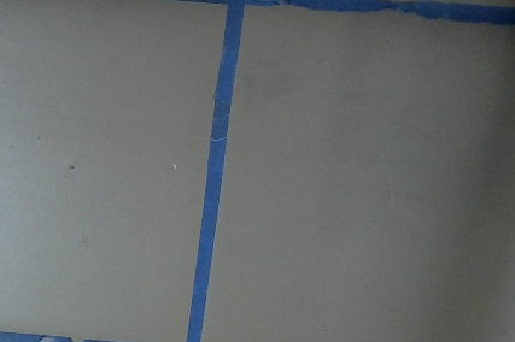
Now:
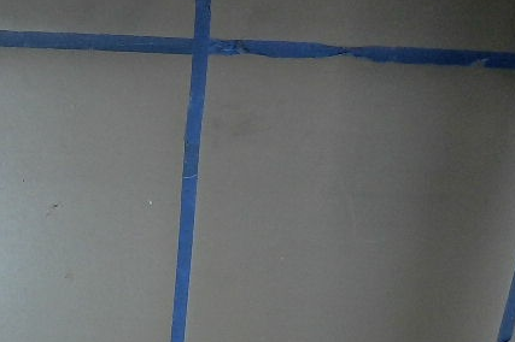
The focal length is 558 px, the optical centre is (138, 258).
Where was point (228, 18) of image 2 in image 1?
out of view
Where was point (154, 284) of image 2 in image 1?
[175, 254]
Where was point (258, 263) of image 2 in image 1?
[287, 234]
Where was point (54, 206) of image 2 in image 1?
[71, 167]
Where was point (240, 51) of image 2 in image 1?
[280, 1]
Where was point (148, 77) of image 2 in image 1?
[179, 28]
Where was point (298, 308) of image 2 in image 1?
[326, 284]
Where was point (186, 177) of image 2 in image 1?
[214, 140]
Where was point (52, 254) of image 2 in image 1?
[67, 219]
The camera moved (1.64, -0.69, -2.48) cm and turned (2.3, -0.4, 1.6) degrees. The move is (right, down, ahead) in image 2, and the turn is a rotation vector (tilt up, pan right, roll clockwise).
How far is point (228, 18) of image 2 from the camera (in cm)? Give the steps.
Same point in image 1: out of view, so can't triangulate
Depth by eye ≈ 35.5 cm
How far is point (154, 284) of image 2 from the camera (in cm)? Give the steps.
Same point in image 1: (175, 254)
Lens distortion: small
Without the rotation = (175, 254) rotated by (-2.3, 0.4, -1.6) degrees = (179, 275)
Parallax in x = 179 − 154 = 25 px
Pixels from centre = 179 − 138 = 41 px
Depth = (focal length × move right − pixels from centre × move ahead) / parallax = (558 × 1.64 − 41 × (-2.48)) / 25 = (915.12 − (-101.68)) / 25 = 1016.8 / 25 = 40.7 cm
